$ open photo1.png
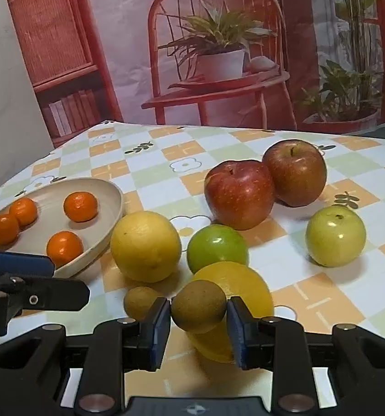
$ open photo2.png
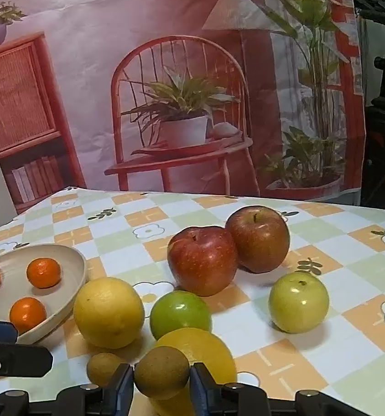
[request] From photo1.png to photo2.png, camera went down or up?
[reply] Up.
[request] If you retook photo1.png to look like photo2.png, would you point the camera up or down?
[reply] Up.
